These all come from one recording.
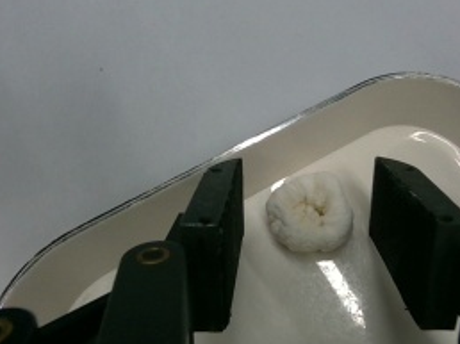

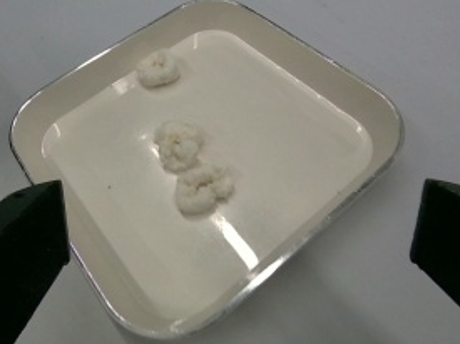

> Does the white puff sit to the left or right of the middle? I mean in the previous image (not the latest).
right
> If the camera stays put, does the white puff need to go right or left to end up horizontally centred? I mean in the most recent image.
right
